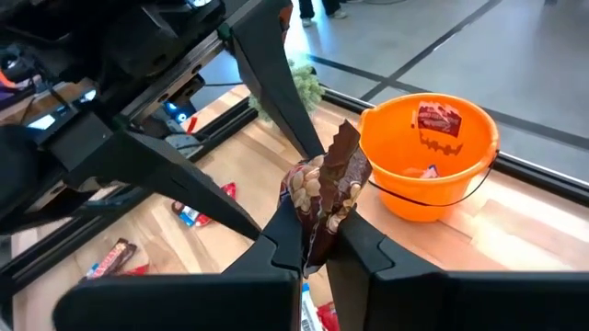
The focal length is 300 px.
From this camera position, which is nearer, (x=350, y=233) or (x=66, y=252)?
(x=350, y=233)

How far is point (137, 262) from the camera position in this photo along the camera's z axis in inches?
20.88

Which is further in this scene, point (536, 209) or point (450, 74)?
point (450, 74)

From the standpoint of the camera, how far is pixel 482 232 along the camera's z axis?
408mm

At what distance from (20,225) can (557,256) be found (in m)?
0.51

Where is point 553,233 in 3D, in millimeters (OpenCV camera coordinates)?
(336, 92, 382)

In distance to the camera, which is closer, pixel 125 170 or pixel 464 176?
pixel 125 170

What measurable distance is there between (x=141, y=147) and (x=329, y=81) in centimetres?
237.4

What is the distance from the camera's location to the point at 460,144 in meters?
0.43

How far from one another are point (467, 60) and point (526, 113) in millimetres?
661

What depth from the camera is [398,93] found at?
80.60 inches

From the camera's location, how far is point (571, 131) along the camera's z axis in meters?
1.47

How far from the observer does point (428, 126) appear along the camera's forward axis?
1.484 ft

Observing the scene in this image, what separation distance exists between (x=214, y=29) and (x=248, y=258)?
0.11 metres

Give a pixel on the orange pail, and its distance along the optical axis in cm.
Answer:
(430, 170), 46.6 cm

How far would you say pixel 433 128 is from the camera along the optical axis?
1.476 feet

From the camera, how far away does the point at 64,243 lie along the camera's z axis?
23.51 inches

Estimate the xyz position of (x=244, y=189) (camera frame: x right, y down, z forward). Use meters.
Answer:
(-0.093, 0.053, 0.584)
